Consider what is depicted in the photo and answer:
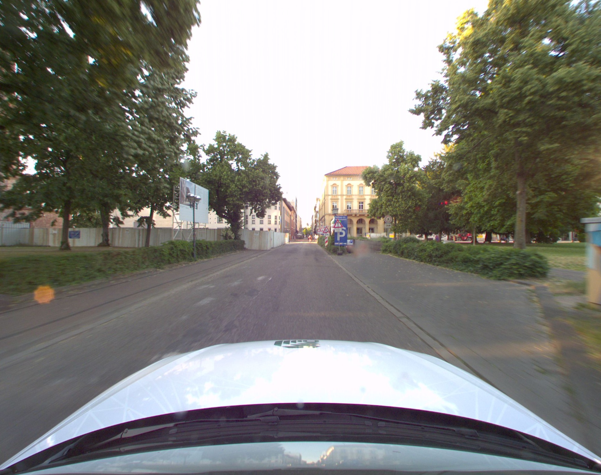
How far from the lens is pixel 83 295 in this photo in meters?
6.70

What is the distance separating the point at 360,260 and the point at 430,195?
28652 millimetres

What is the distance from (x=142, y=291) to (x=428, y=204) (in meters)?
39.6

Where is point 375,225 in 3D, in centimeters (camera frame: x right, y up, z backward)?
(2068, 327, -7737)

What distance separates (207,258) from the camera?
17218 mm

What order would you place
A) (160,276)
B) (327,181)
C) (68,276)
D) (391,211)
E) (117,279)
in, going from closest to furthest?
(68,276) → (117,279) → (160,276) → (391,211) → (327,181)

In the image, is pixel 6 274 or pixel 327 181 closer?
pixel 6 274

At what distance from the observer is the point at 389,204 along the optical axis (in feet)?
113

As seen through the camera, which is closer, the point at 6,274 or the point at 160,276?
the point at 6,274

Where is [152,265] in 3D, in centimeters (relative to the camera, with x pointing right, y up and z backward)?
(-629, -118, -1152)

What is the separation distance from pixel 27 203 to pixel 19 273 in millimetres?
12174

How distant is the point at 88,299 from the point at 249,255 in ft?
48.3

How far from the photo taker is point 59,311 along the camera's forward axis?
17.4ft

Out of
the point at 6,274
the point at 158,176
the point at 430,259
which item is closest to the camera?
the point at 6,274

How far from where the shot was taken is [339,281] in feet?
31.5

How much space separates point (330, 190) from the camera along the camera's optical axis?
73.6 m

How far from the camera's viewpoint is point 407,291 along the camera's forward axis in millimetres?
7590

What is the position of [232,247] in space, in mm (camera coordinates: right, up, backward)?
(-5864, -866, -23554)

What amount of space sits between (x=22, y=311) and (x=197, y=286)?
4.14m

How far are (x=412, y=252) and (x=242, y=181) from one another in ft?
47.6

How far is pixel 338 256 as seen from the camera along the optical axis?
20.8 m

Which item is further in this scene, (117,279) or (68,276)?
(117,279)

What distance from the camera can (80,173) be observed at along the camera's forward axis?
14235 millimetres
